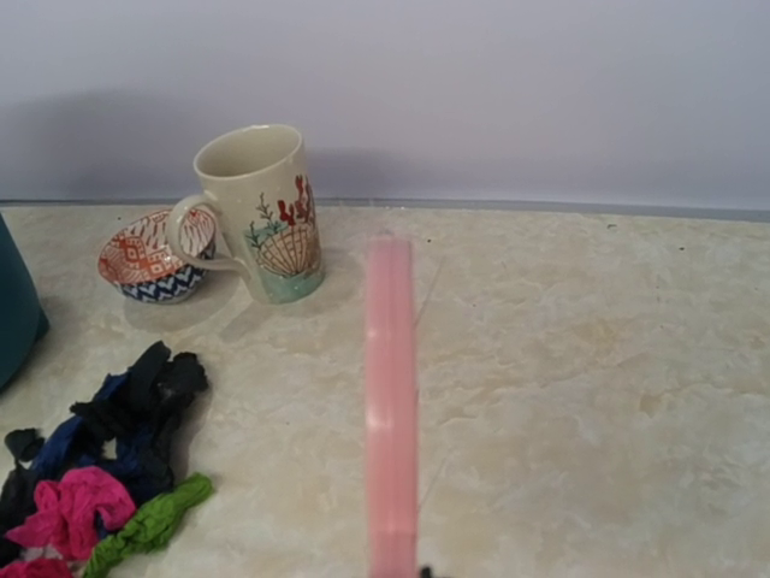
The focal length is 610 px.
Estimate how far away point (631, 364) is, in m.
0.44
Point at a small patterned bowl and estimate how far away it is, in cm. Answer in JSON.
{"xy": [140, 265], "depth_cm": 59.1}
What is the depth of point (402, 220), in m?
0.63
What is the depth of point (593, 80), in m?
0.54
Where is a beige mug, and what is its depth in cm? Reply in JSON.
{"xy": [253, 177], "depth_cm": 45.8}
